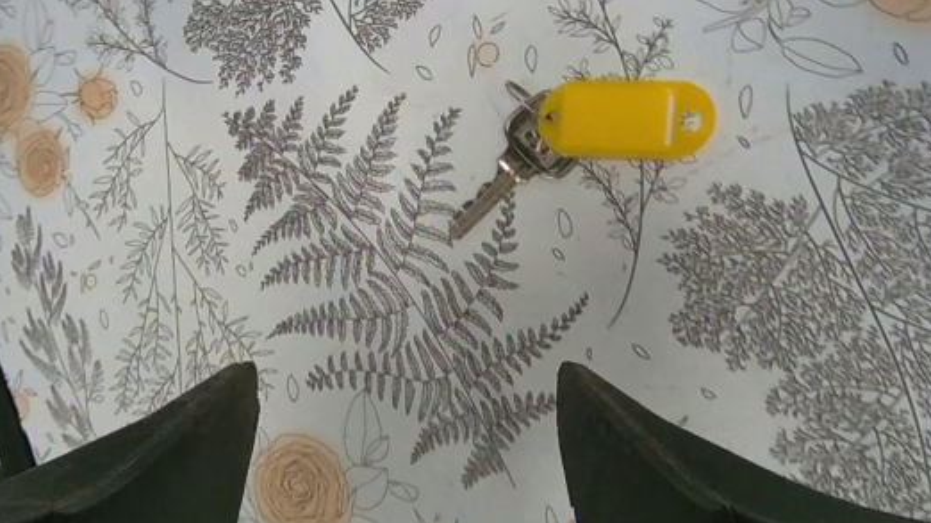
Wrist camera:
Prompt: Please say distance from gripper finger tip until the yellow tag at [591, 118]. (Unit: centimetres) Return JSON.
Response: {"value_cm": 10.1}

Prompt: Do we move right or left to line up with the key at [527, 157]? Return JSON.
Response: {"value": "right"}

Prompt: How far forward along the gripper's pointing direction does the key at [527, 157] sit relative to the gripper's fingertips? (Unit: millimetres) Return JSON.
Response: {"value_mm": 87}

